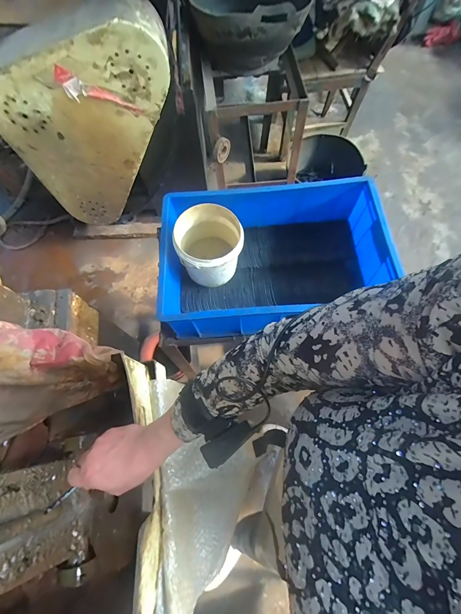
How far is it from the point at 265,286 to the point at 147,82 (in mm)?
716

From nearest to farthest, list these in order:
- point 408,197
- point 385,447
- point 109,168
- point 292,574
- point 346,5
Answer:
point 385,447, point 292,574, point 109,168, point 346,5, point 408,197

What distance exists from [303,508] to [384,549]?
0.062 metres

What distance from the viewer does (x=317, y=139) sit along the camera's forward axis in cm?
167.4

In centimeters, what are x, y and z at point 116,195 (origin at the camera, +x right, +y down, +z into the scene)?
(-50.4, -49.5, 126.4)

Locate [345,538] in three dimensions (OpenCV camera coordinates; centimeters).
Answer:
(8.1, 16.3, 20.1)

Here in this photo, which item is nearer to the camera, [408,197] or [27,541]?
[27,541]

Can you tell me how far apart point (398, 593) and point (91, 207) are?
4.980 ft

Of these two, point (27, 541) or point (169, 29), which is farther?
point (169, 29)

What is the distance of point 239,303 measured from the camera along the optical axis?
0.754 m

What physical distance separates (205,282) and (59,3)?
1.020m

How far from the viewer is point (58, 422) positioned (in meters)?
0.627

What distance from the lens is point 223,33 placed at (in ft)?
3.417

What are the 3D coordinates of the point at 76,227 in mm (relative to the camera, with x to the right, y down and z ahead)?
(-861, -442, 1594)

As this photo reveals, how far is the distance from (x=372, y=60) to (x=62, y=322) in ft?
6.910

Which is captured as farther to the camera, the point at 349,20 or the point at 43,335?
the point at 349,20

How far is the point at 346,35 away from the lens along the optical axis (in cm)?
143.2

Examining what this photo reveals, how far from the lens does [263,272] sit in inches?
30.70

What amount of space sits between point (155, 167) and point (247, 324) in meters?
0.939

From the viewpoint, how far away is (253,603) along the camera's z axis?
1023mm

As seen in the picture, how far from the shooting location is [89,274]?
1.554 meters

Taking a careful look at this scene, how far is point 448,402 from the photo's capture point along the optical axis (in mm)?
170

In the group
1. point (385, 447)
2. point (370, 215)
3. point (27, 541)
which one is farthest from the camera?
point (370, 215)
